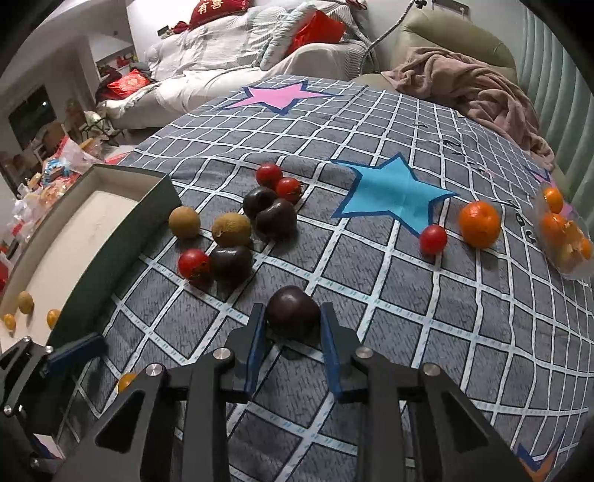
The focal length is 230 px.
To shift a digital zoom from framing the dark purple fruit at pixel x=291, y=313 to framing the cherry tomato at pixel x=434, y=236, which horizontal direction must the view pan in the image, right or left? right
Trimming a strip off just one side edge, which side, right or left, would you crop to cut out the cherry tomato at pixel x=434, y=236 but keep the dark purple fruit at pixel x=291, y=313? right
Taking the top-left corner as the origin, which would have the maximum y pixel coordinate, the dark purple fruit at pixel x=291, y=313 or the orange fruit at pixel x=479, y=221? the dark purple fruit
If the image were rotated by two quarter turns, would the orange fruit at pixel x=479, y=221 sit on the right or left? left
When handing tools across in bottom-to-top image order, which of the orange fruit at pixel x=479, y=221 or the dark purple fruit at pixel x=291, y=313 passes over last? the orange fruit
